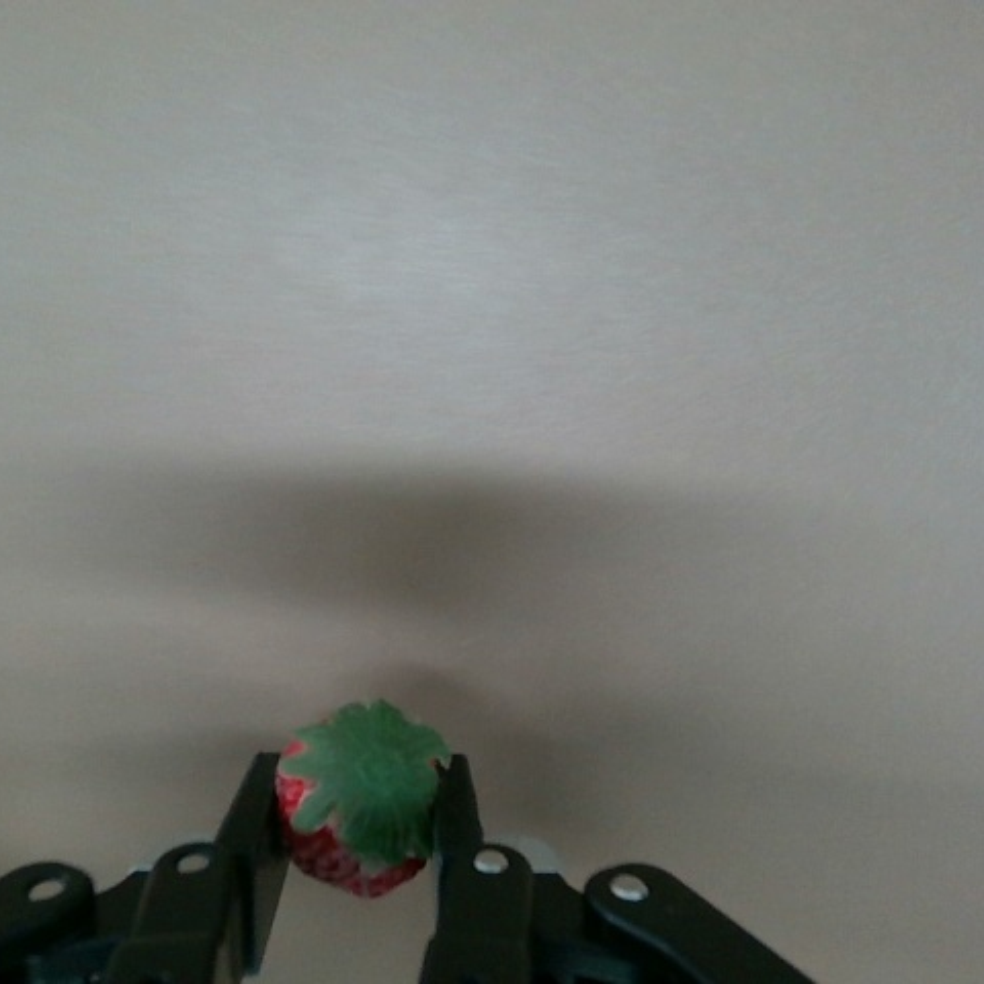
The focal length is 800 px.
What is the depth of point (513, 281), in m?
0.182
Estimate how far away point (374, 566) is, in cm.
19.2
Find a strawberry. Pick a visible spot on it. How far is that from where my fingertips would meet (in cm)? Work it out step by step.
Where the fingertips would meet: at (358, 801), depth ≈ 16.4 cm
Strawberry: at (357, 773), depth ≈ 13.8 cm
Ahead = object depth - fingertip depth = 13.8 - 16.4 = -2.6 cm
Right of the fingertips ≈ 0.2 cm
Down from the fingertips ≈ -1.5 cm
Distance = √(ahead² + right² + down²) = √((-2.6)² + 0.2² + (-1.5)²) = 3.0 cm
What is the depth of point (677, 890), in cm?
11.0
